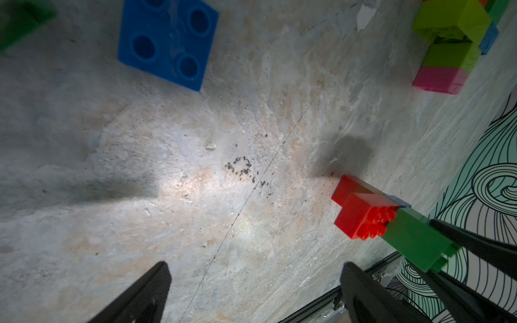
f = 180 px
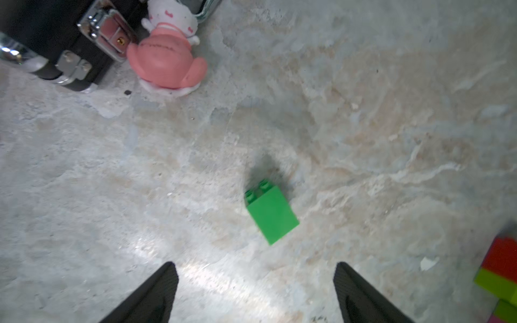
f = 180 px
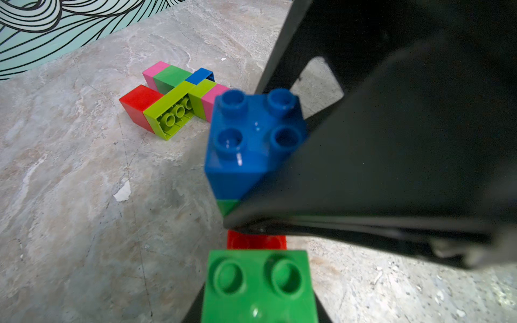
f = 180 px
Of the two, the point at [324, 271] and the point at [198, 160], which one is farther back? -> The point at [198, 160] is the farther one.
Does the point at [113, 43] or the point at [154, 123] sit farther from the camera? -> My answer is the point at [113, 43].
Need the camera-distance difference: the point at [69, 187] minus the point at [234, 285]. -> Roughly 12.6 centimetres farther from the camera.
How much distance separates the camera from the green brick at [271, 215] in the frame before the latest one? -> About 15.3 centimetres.
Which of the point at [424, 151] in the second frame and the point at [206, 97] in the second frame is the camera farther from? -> I'd go with the point at [424, 151] in the second frame.
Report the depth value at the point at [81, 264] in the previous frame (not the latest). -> The depth is 16.7 centimetres.
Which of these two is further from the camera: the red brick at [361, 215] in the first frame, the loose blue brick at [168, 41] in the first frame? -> The red brick is more distant.
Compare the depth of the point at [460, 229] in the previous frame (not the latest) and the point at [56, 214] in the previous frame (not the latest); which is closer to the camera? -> The point at [56, 214] in the previous frame (not the latest) is in front.
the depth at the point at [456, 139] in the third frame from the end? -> Around 35.7 centimetres.
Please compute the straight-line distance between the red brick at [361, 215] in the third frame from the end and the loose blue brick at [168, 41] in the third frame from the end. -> That's roughly 17.4 centimetres.
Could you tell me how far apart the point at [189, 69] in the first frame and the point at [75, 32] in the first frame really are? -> It's about 4.5 centimetres.
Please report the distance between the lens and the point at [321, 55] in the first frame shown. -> About 13.0 centimetres.
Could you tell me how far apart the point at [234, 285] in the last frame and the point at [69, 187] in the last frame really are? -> The distance is about 21.9 centimetres.
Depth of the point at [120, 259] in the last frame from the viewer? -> The depth is 14.4 centimetres.
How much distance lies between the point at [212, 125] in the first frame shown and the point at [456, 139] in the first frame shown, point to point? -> approx 49.1 centimetres
